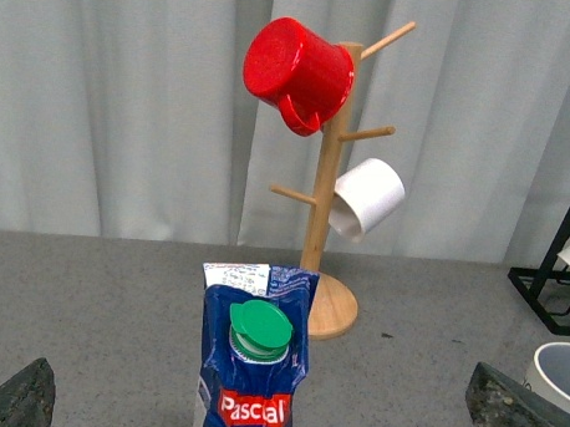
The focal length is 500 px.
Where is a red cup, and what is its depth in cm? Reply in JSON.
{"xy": [295, 71], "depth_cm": 38.9}
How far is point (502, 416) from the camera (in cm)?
8.8
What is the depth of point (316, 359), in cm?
52.5
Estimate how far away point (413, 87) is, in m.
0.581
